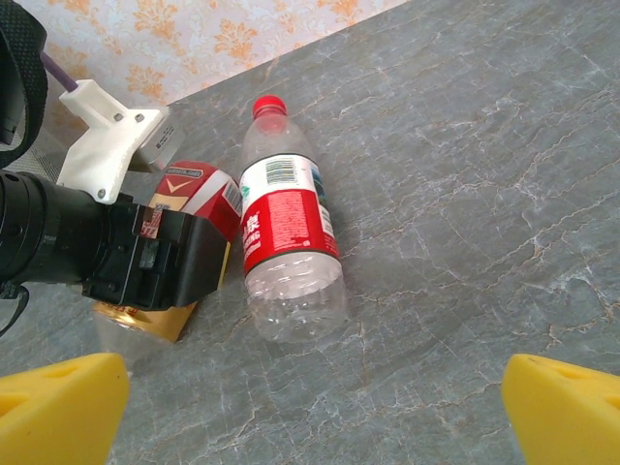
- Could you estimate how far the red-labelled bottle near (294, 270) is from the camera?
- Approximately 23.6 centimetres
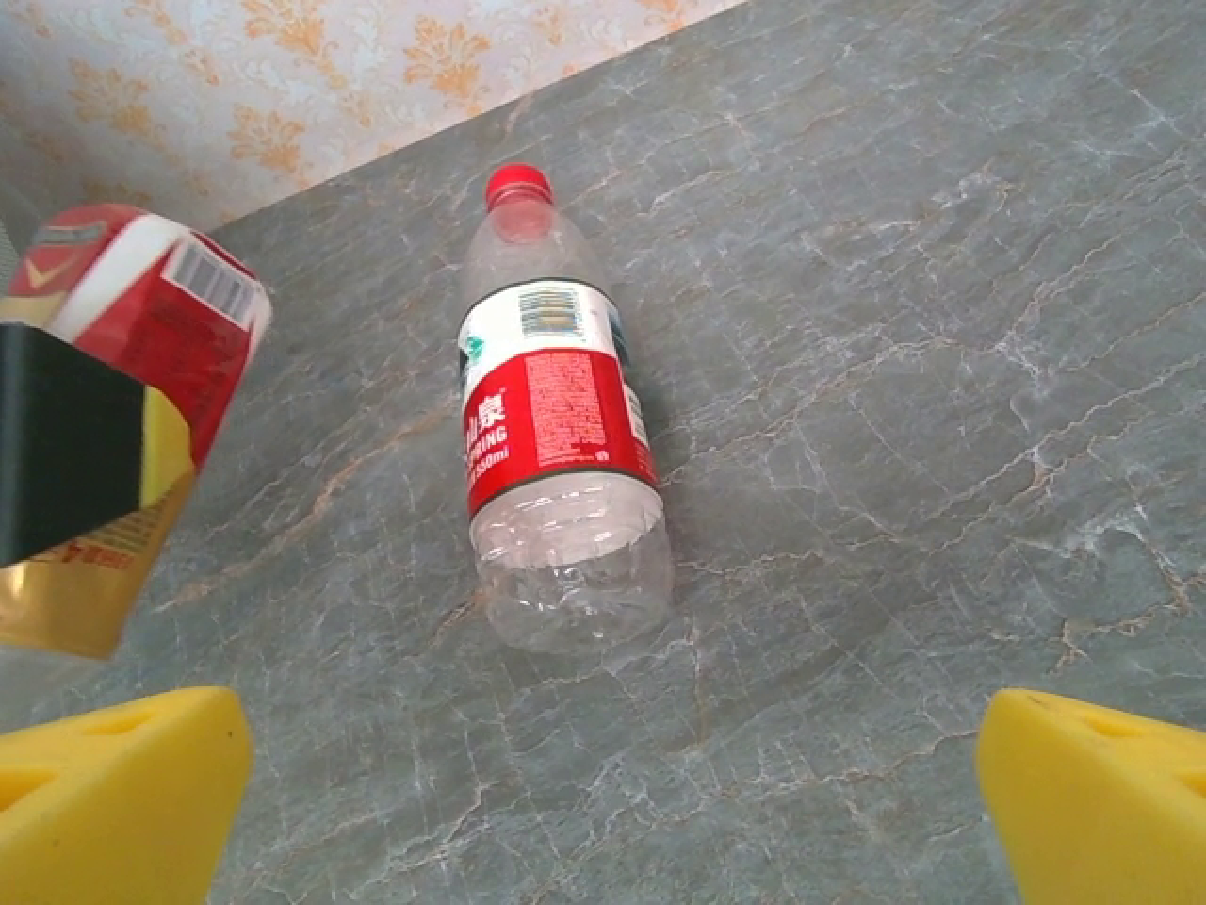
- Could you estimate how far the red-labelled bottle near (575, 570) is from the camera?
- Approximately 23.2 centimetres
